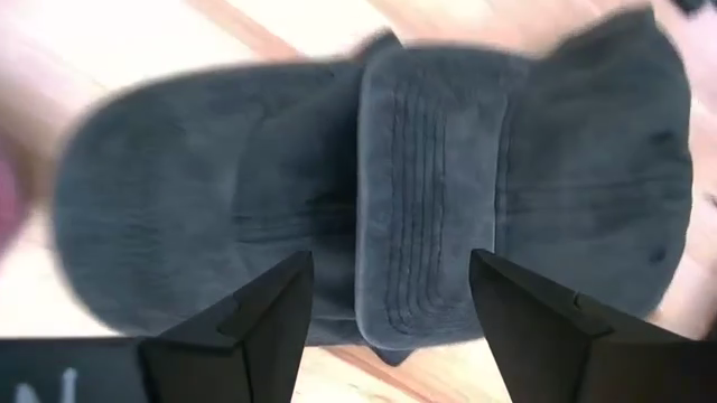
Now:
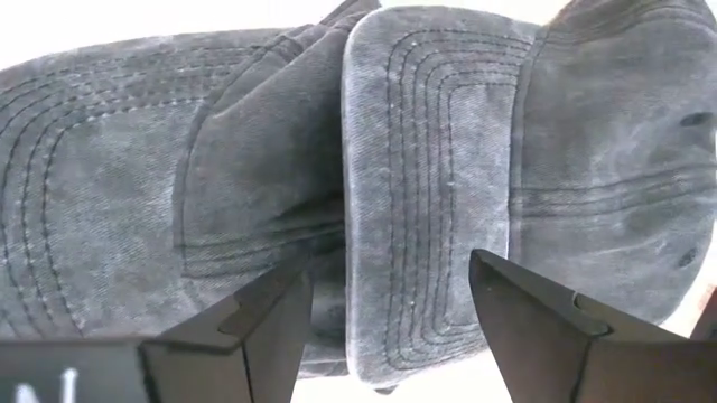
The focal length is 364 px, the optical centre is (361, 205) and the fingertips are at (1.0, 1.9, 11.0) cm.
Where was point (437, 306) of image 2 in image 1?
[429, 278]
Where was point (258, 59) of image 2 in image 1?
[301, 84]
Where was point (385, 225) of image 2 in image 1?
[388, 208]
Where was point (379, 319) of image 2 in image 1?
[381, 281]
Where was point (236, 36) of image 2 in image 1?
[286, 68]
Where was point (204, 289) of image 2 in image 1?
[252, 251]
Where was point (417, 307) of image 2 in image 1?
[412, 275]
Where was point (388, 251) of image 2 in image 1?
[389, 228]
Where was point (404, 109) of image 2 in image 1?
[407, 121]
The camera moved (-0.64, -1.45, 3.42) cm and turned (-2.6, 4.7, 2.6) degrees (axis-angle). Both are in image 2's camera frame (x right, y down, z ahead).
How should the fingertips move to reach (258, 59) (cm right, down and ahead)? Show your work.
Same point in image 1: (301, 84)
Lens distortion: small
Without the rotation = (301, 84) rotated by (2.6, -4.7, -2.6) degrees = (263, 67)
Parallax in y = 67 - 59 = 8 px, too small to triangulate
Depth by eye ≈ 12.8 cm
Right of the camera = (x - centre x) * depth / focal length = (258 - 361) * 12.8 / 364 = -3.6 cm
Down from the camera = (y - centre y) * depth / focal length = (59 - 205) * 12.8 / 364 = -5.1 cm
Offset = (right, down, depth) - fingertips = (-3.6, -5.1, 12.8) - (1.0, 1.9, 11.0) = (-4.6, -7.0, 1.8) cm
If I closed now, would that point be between the fingertips? no
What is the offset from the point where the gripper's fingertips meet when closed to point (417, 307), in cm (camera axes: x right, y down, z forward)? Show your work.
Same point in image 1: (412, 275)
Lens distortion: small
Without the rotation = (412, 275) rotated by (2.6, -4.7, -2.6) degrees = (384, 256)
Parallax in y = 256 - 307 = -51 px
Pixels from centre = 256 - 205 = 51 px
Depth = (focal length * move down - pixels from centre * move ahead) / parallax = (364 * (-1.45) - 51 * 3.42) / (-51) = (-527.8 - 174.42) / (-51) = -702.22 / (-51) = 13.8 cm
Right of the camera = (x - centre x) * depth / focal length = (417 - 361) * 13.8 / 364 = 2.1 cm
Down from the camera = (y - centre y) * depth / focal length = (307 - 205) * 13.8 / 364 = 3.9 cm
Offset = (right, down, depth) - fingertips = (2.1, 3.9, 13.8) - (1.0, 1.9, 11.0) = (1.1, 2.0, 2.8) cm
If I closed now, would that point be between the fingertips? no
